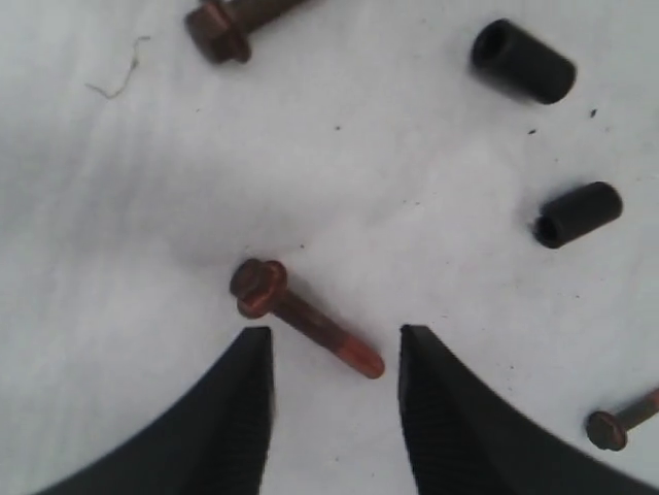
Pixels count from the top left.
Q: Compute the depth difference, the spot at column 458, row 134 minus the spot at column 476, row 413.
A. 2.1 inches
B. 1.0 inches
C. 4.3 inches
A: C
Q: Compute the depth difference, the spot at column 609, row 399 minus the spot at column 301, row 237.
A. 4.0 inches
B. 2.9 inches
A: A
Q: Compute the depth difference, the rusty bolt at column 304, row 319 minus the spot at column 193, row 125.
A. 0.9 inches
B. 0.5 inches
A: A
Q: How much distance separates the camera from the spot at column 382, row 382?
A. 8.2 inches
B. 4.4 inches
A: A
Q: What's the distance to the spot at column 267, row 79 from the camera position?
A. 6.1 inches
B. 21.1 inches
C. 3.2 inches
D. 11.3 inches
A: A
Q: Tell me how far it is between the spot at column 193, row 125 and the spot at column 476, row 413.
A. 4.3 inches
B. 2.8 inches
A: A
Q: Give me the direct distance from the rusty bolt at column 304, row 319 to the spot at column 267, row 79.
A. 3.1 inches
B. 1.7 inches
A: A
